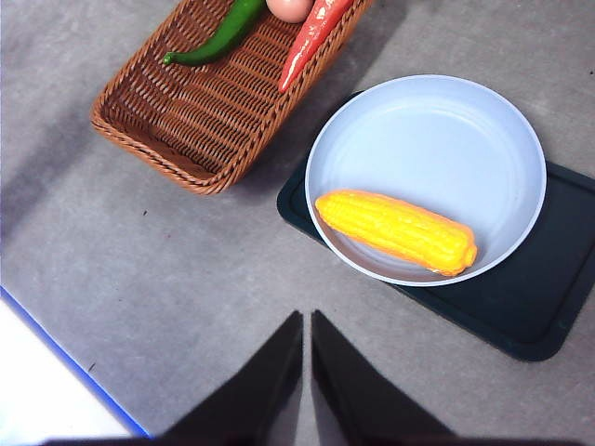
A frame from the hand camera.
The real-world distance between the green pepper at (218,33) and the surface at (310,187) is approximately 0.226 m.
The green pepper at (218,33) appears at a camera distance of 0.472 m.
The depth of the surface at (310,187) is 0.381 m.
